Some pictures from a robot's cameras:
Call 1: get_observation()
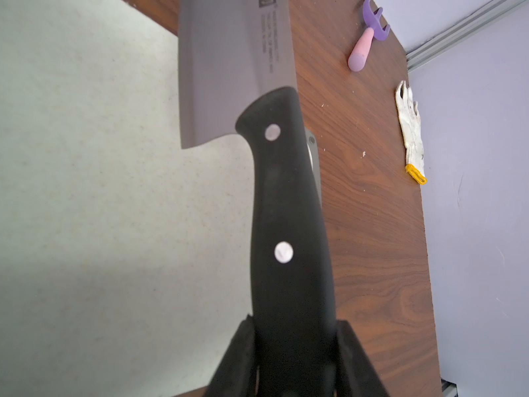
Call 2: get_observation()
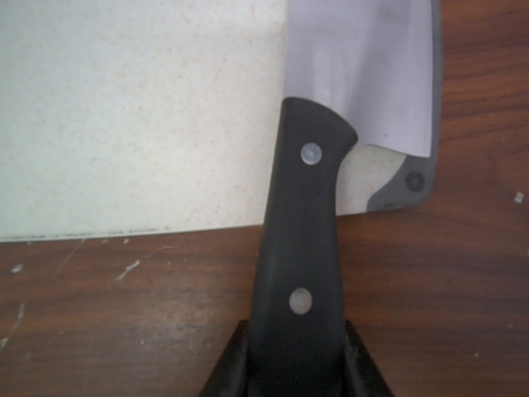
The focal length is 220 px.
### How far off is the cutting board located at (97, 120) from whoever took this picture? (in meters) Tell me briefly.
About 0.107 m from the camera.

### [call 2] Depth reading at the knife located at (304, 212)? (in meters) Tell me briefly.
About 0.078 m from the camera.

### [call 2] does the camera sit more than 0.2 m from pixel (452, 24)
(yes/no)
No.

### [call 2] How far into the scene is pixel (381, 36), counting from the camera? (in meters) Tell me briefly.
I'd say 0.103 m.

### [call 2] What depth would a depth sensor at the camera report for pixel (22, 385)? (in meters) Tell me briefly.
Close to 0.103 m.

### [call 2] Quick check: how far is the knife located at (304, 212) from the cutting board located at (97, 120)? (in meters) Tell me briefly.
Just about 0.101 m.

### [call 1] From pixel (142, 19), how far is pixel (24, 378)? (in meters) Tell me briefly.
Somewhere around 0.197 m.

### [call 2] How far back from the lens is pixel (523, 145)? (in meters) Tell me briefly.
Approximately 0.099 m.

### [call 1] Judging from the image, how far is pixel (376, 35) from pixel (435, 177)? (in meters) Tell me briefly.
Roughly 0.330 m in a straight line.

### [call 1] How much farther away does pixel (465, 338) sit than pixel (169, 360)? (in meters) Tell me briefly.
My estimate is 0.261 m.

